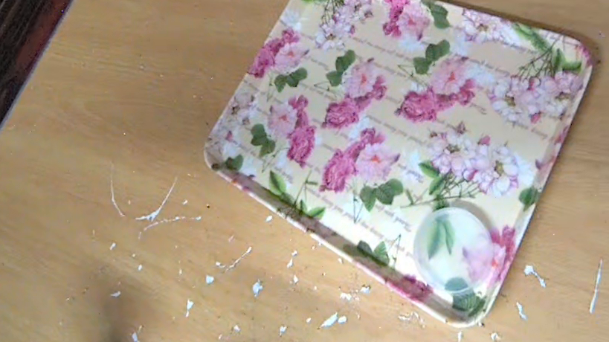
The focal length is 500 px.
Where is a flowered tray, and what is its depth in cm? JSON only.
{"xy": [403, 105], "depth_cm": 42.0}
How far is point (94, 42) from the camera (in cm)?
64.2
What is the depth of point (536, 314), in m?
0.323
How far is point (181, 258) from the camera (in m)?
0.450
